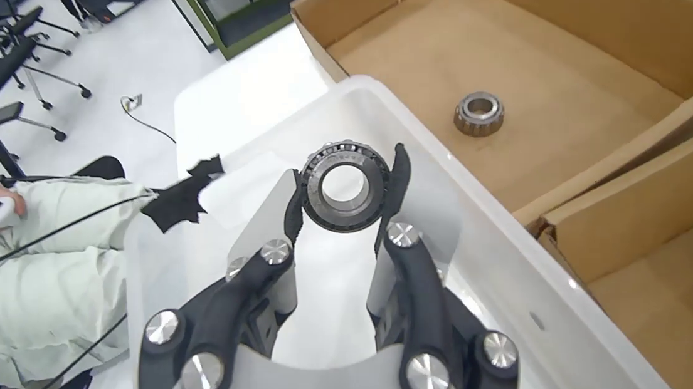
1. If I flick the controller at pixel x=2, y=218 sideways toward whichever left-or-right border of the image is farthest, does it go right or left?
Right.
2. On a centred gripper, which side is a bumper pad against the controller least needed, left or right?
Right.
